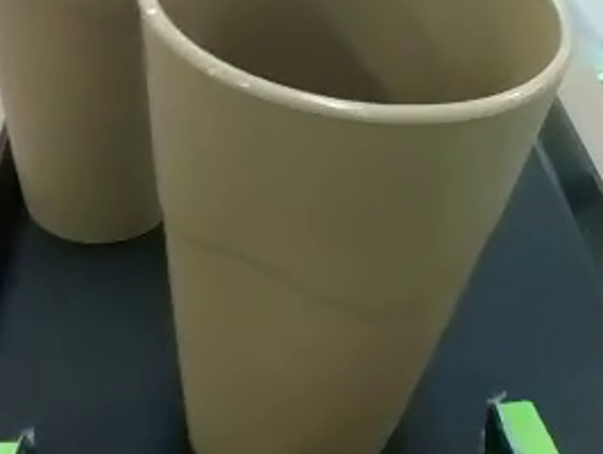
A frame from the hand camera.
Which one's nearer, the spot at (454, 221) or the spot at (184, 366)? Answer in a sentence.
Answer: Of the spot at (454, 221) and the spot at (184, 366), nearest the camera position is the spot at (454, 221).
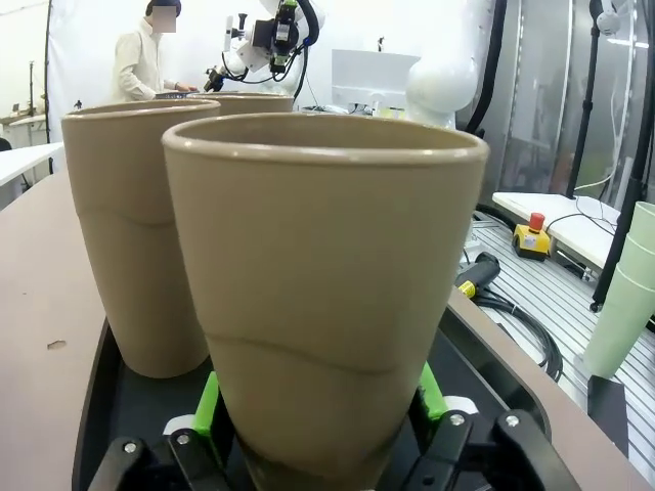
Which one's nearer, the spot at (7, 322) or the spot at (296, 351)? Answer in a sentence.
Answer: Of the spot at (7, 322) and the spot at (296, 351), nearest the camera position is the spot at (296, 351).
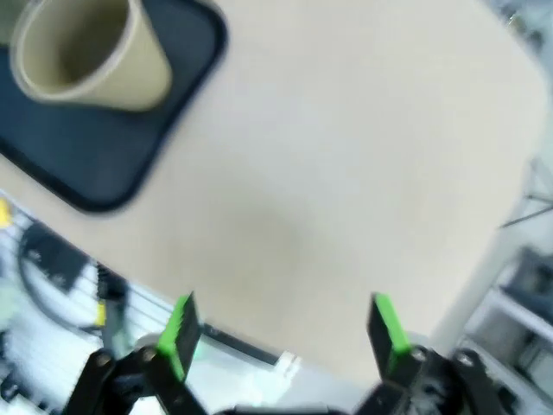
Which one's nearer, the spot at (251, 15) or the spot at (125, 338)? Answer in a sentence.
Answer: Of the spot at (251, 15) and the spot at (125, 338), nearest the camera position is the spot at (251, 15).
